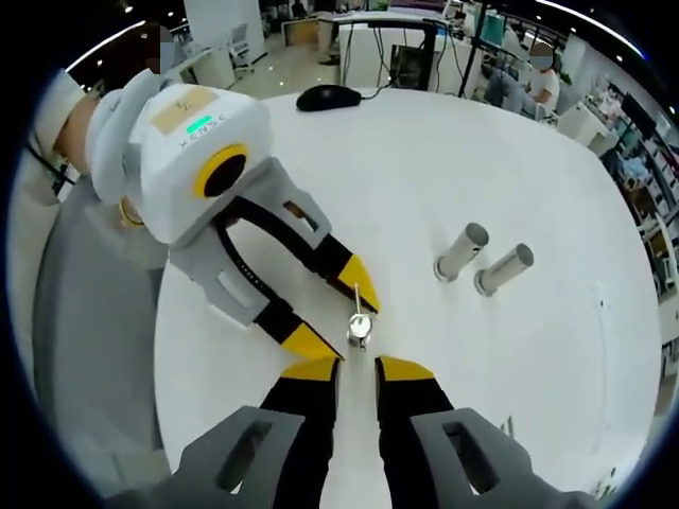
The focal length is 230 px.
Prompt: Out of the spot at (446, 208) and the spot at (255, 177), which is closer in?
Response: The spot at (255, 177)

Prompt: What's the camera depth reading for the spot at (253, 245)? Roughly is fine.
Response: 0.21 m

Prompt: What's the 3D distance the spot at (233, 108) to the spot at (411, 134)? Roughly is fine.
Response: 0.29 m

Prompt: When you look at this picture and think about how far things are from the camera, which would you say is nearer, the spot at (261, 316) or the spot at (233, 108)?
Response: The spot at (233, 108)

